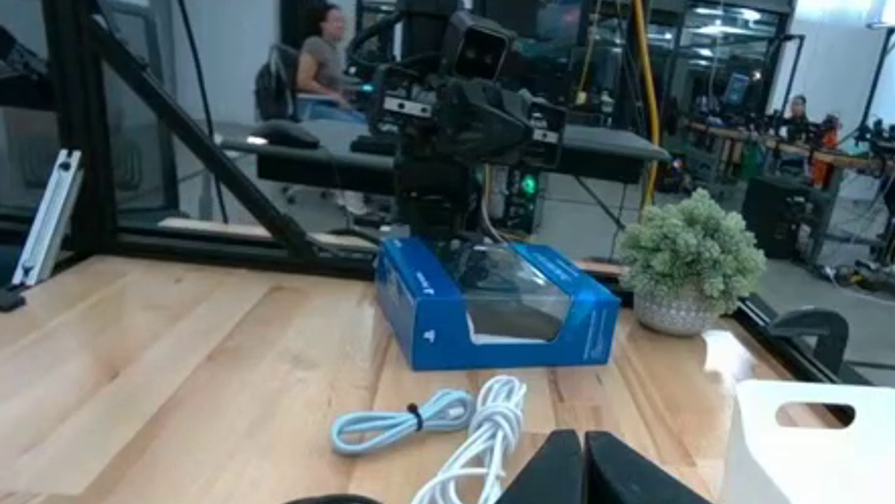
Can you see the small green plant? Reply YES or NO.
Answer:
YES.
